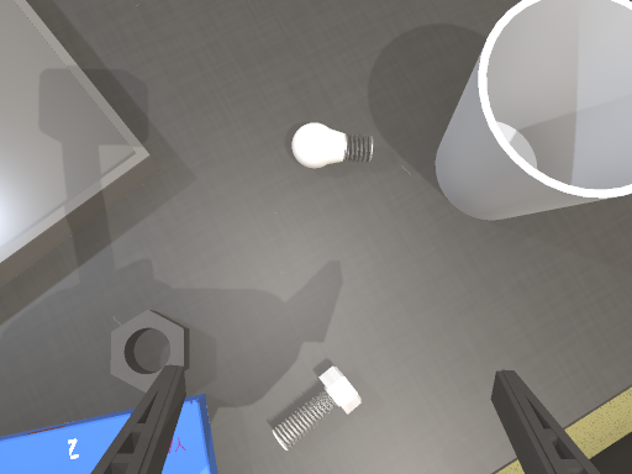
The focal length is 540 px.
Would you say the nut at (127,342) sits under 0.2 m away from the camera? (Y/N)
N
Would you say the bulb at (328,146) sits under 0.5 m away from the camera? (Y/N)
Y
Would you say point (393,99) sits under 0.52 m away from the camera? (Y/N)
Y
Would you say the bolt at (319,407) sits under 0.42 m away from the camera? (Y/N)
Y
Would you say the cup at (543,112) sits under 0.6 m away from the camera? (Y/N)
Y
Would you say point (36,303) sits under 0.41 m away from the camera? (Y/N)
Y
